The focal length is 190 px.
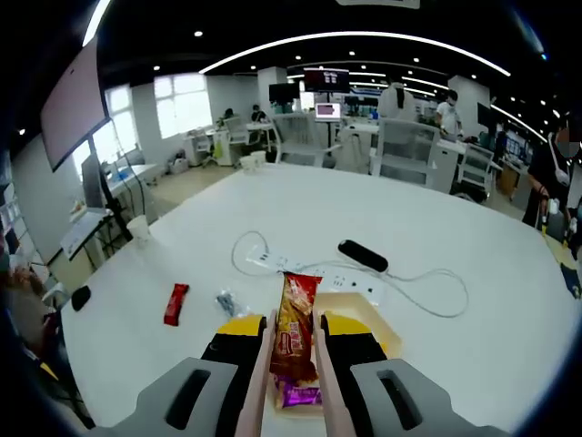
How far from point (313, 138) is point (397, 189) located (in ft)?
3.364

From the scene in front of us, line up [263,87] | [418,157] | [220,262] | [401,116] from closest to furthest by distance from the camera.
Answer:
[220,262] < [418,157] < [401,116] < [263,87]

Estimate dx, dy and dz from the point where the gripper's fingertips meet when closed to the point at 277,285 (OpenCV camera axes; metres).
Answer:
(-0.042, 0.058, 0.226)

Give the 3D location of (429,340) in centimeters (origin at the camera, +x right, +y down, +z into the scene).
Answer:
(22.4, 19.1, 21.6)

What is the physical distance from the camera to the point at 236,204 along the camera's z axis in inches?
25.00

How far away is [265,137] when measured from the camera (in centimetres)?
344.6

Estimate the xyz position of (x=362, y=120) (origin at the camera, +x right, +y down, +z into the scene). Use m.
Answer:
(1.776, -2.724, 4.253)

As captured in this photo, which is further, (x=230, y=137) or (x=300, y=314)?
(x=230, y=137)

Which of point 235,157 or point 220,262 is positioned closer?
point 220,262

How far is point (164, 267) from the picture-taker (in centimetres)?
40.1

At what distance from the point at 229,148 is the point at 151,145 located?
212.9cm

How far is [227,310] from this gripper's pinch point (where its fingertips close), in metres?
0.233

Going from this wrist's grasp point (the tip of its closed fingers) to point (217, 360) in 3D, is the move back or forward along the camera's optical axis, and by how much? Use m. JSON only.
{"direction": "back", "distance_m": 0.069}

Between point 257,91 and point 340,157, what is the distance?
506.2 cm

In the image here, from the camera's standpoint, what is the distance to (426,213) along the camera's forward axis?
1.693 feet

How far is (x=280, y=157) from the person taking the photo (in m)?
1.764

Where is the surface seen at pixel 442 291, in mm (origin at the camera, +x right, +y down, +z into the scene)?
(299, 133, 287)

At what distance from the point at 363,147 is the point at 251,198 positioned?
2.071m

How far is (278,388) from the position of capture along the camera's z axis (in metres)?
0.181

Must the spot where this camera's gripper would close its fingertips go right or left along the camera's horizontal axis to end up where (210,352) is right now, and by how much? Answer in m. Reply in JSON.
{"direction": "left", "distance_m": 0.046}

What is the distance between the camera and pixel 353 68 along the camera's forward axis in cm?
430.5

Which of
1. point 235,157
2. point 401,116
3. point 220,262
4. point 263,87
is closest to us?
point 220,262

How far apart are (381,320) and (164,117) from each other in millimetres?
5306

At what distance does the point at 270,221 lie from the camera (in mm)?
533

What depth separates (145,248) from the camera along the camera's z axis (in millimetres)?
462

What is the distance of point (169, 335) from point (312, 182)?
0.681 meters

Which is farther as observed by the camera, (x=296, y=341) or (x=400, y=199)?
(x=400, y=199)
